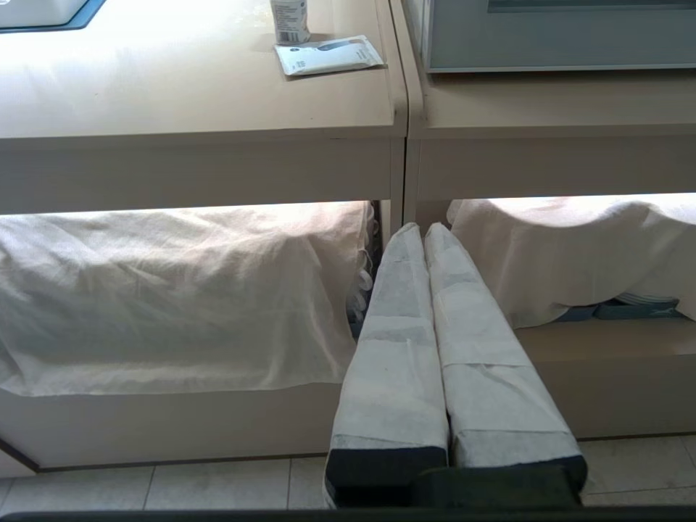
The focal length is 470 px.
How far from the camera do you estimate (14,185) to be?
1.782ft

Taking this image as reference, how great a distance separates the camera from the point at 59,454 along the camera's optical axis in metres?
1.083

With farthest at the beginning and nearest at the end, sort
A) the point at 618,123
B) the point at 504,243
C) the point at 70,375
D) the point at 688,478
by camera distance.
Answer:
the point at 688,478
the point at 70,375
the point at 504,243
the point at 618,123

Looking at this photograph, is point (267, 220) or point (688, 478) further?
point (688, 478)

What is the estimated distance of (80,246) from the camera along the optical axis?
840 mm

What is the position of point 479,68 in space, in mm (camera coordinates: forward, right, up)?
(534, 153, 222)

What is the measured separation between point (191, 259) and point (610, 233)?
0.701 metres

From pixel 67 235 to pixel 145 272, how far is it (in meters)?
0.164

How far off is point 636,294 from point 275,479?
0.881 m

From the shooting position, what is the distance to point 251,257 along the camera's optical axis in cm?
79.4

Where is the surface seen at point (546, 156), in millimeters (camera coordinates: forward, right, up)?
(508, 221, 116)

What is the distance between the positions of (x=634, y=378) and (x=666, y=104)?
60.0 cm

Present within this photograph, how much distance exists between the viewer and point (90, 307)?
84.5cm

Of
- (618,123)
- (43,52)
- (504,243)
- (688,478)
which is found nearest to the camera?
(618,123)

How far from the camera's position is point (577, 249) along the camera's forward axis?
0.760 meters

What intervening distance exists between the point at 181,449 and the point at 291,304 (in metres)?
0.522

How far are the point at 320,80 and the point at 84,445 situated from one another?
945 mm

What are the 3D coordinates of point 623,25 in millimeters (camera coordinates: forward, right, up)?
(499, 305, 261)

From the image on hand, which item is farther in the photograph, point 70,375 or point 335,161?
point 70,375

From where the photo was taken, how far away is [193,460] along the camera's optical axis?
114.7 cm

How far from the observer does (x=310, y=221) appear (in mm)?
796

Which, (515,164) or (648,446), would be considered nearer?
(515,164)

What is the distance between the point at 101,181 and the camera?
53.8cm
